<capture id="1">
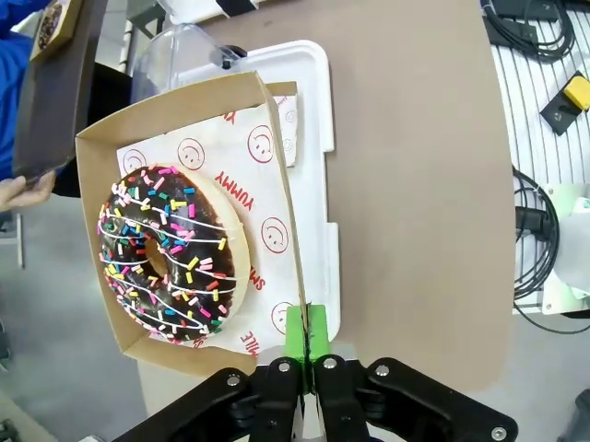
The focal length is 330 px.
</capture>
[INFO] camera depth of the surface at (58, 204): 6.5 feet.
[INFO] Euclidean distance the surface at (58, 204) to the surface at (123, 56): 3.7 feet.
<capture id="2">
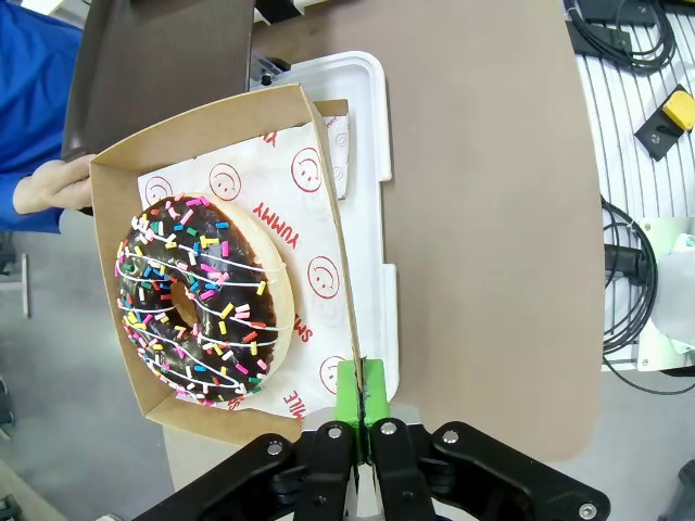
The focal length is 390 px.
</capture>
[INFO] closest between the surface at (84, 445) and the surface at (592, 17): The surface at (592, 17).
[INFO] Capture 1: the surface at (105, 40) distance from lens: 5.9 feet.
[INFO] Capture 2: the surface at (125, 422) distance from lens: 6.1 feet.
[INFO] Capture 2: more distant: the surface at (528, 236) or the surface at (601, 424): The surface at (601, 424).
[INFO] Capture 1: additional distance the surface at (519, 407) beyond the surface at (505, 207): 2.3 feet.
